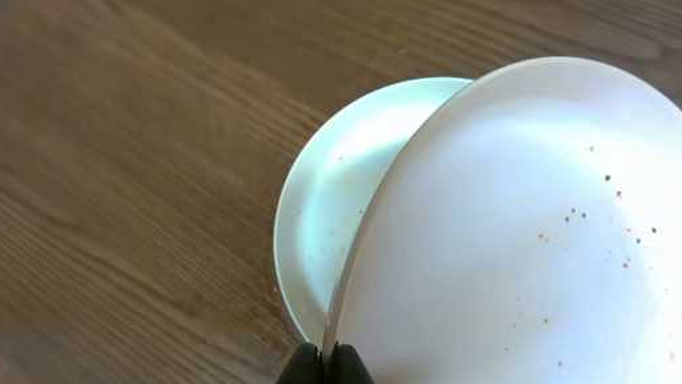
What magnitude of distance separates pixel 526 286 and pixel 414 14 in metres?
0.21

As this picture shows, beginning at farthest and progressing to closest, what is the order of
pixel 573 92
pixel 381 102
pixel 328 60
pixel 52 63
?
pixel 52 63
pixel 328 60
pixel 381 102
pixel 573 92

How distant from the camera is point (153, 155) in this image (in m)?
0.31

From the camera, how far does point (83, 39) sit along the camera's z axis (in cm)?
34.0

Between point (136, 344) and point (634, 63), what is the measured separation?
1.188 ft

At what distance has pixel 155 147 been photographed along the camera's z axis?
312mm

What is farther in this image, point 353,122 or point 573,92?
point 353,122

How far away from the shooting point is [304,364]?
8.0 cm

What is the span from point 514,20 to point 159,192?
0.857ft

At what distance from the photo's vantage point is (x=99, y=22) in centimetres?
33.8

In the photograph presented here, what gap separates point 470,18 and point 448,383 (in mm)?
230

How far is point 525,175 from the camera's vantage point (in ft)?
0.46

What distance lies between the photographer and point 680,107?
0.25m

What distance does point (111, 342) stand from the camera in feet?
0.98

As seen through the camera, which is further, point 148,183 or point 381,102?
point 148,183

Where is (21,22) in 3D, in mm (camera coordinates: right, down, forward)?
(-267, -142, 356)

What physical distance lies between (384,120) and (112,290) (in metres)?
0.23

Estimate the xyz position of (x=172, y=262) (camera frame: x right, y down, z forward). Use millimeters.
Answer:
(-118, 49, 297)

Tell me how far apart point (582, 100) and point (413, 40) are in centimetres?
15.5

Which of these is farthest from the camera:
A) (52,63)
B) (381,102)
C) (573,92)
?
(52,63)

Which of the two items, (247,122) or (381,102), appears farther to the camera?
(247,122)

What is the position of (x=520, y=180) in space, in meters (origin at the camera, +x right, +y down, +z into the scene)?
(0.057, -0.003, 0.139)

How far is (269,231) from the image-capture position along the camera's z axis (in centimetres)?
28.5
